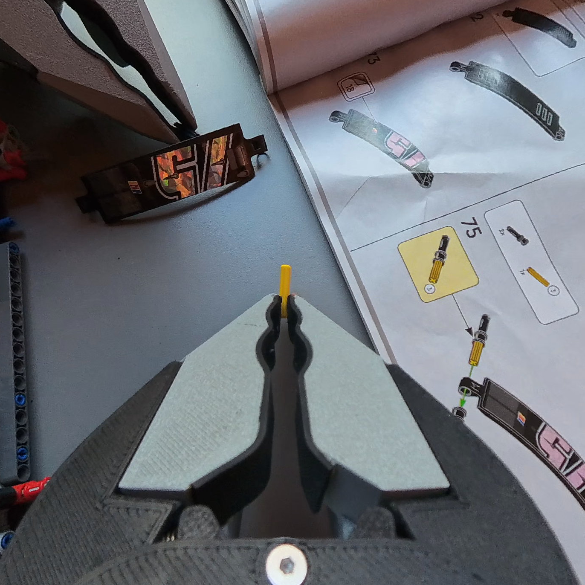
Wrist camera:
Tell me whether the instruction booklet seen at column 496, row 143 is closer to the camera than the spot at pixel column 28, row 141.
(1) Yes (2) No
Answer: 1
